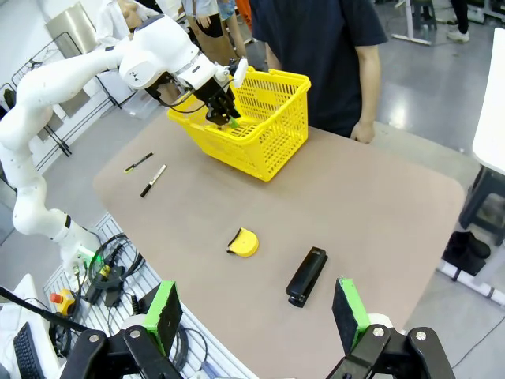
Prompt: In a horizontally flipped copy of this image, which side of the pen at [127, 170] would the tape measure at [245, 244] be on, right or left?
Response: Left.

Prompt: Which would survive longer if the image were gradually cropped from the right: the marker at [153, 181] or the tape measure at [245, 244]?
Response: The marker.

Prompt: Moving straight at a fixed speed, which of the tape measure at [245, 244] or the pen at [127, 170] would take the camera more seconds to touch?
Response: The pen.

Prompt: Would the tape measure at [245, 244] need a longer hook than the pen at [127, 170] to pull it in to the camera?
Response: No.

